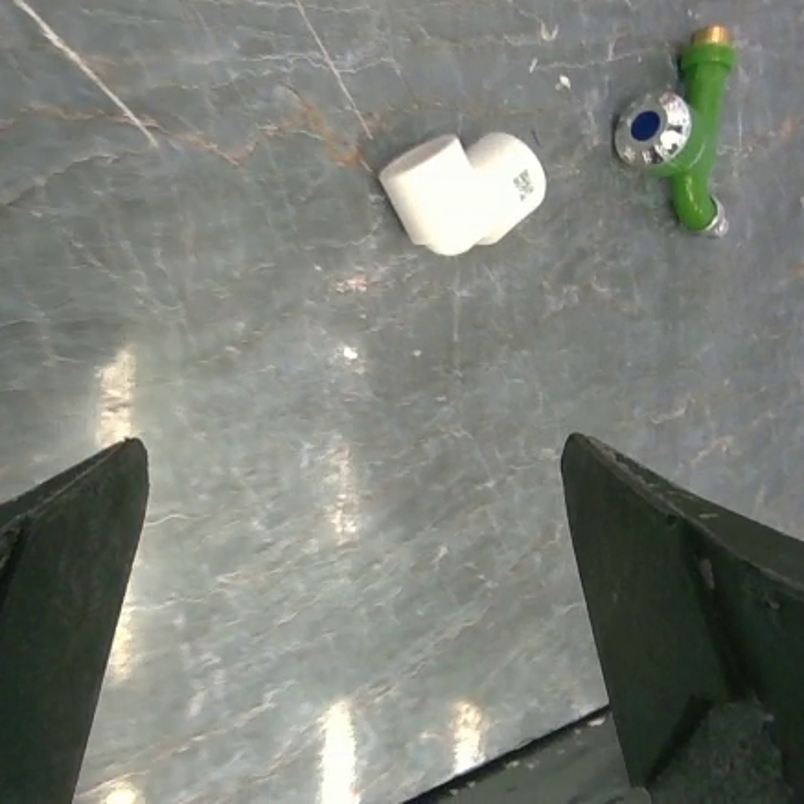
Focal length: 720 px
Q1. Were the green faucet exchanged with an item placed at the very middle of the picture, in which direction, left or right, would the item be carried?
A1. right

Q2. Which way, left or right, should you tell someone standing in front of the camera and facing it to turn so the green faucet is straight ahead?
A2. left

